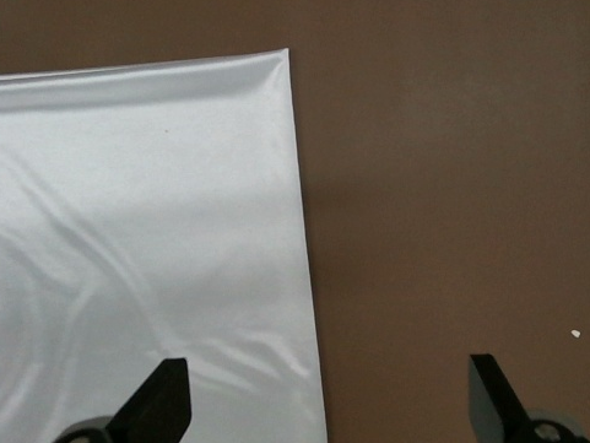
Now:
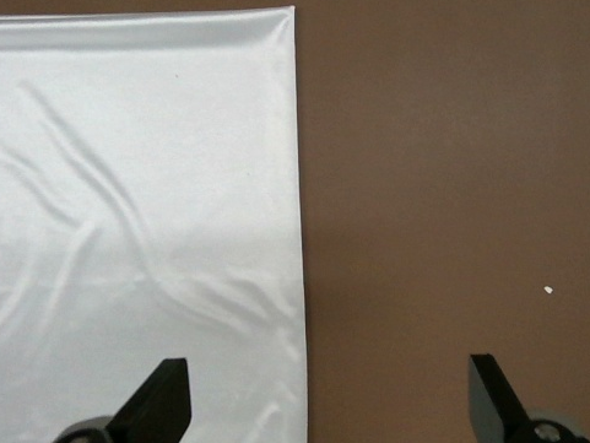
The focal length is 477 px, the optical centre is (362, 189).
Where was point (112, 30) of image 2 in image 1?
[93, 85]
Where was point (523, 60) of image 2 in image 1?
[538, 93]
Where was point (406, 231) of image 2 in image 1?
[422, 281]
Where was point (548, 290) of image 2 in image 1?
[576, 333]
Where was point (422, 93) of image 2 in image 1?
[431, 135]
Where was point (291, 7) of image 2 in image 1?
[285, 51]
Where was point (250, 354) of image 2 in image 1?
[266, 417]
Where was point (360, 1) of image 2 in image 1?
[358, 39]
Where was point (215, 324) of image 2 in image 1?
[227, 389]
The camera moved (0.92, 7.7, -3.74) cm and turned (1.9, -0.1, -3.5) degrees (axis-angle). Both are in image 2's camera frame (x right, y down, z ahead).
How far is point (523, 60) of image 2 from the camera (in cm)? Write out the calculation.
Match in image 1: (538, 93)
Lens distortion: small
Corrected for the turn = (538, 93) rotated by (-1.9, 0.1, 3.5) degrees = (543, 120)
Parallax in y = 120 − 60 = 60 px
Pixels from centre = 120 − 189 = -69 px
Depth = (focal length × move down − pixels from centre × move ahead) ÷ parallax = (477 × 7.7 − (-69) × (-3.74)) ÷ 60 = (3672.9 − 258.06) ÷ 60 = 3414.84 ÷ 60 = 56.9 cm
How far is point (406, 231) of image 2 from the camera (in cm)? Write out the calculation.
Match in image 1: (422, 281)
Lens distortion: small
Corrected for the turn = (422, 281) rotated by (-1.9, 0.1, 3.5) degrees = (417, 301)
Parallax in y = 301 − 231 = 70 px
Pixels from centre = 301 − 189 = 112 px
Depth = (focal length × move down − pixels from centre × move ahead) ÷ parallax = (477 × 7.7 − 112 × (-3.74)) ÷ 70 = (3672.9 − (-418.88)) ÷ 70 = 4091.78 ÷ 70 = 58.5 cm
